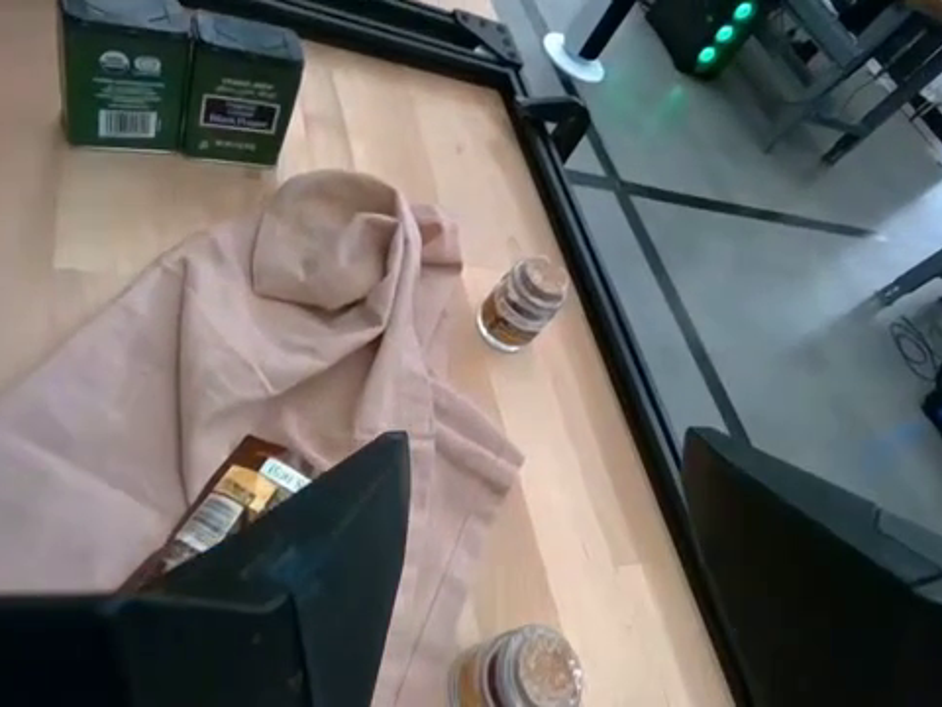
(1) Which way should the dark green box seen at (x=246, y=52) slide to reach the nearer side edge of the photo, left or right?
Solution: left
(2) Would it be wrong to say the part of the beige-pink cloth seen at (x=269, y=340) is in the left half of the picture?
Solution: no
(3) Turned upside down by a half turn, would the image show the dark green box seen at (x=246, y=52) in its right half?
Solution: yes
